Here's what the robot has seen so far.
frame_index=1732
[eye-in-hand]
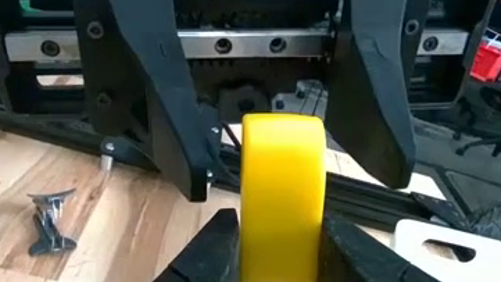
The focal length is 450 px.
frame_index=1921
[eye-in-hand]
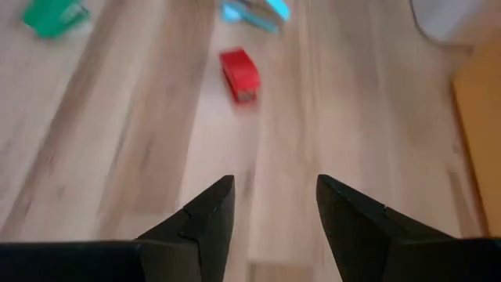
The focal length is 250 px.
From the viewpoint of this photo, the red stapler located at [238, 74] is 0.163 m away.
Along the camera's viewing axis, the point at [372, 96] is 0.195 m out.
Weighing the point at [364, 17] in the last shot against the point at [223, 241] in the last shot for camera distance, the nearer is the point at [223, 241] in the last shot.
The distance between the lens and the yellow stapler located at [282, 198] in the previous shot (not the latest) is 0.094 m.
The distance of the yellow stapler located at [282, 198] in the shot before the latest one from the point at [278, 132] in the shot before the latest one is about 0.014 m.
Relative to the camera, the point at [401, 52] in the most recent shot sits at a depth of 0.216 m.
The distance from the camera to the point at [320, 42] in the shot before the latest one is 0.169 m.
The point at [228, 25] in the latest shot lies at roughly 0.206 m from the camera.
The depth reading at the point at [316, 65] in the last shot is 0.200 m.
